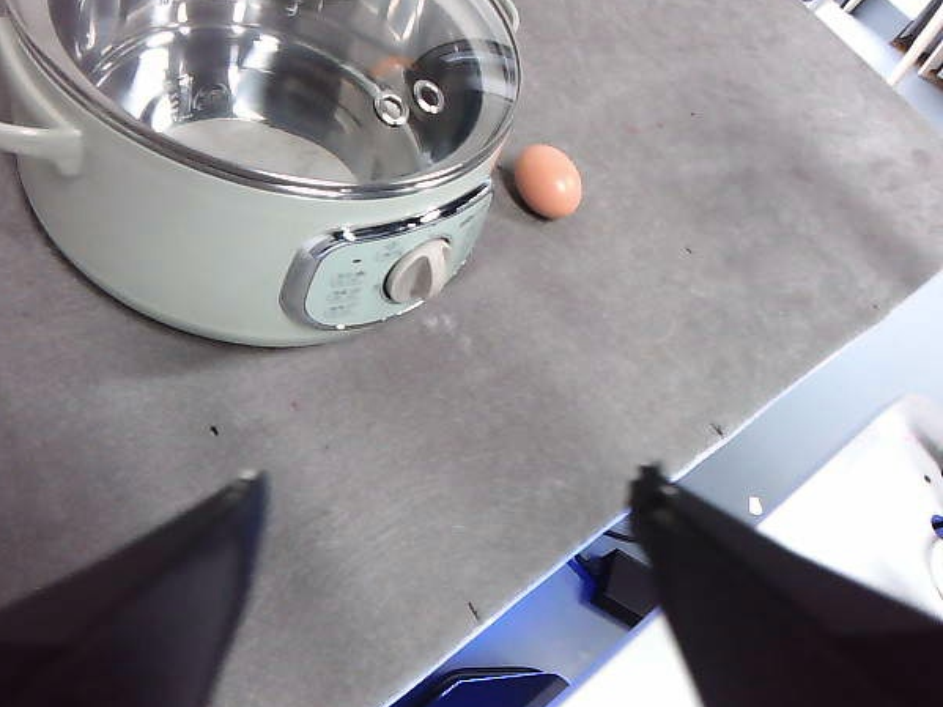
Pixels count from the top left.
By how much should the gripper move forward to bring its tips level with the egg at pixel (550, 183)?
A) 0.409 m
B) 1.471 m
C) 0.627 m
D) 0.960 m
A)
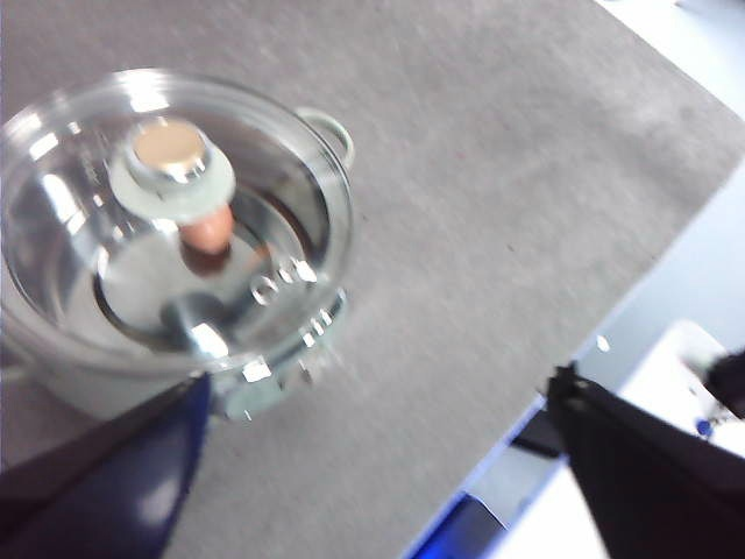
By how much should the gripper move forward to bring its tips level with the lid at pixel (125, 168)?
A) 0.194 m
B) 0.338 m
A)
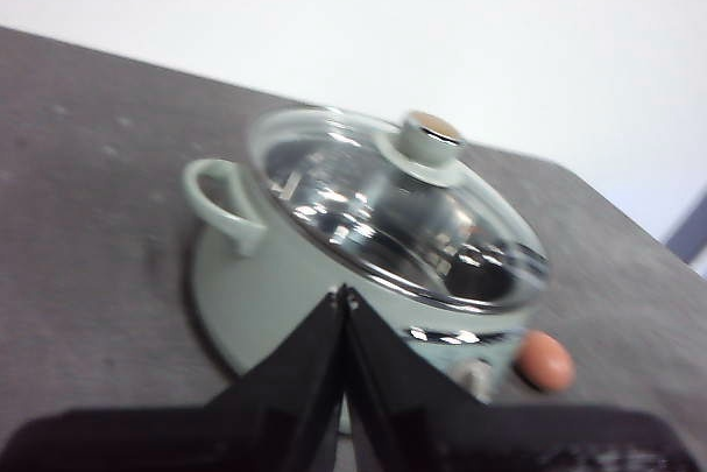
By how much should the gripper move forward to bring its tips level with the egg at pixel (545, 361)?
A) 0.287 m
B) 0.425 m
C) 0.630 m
A)
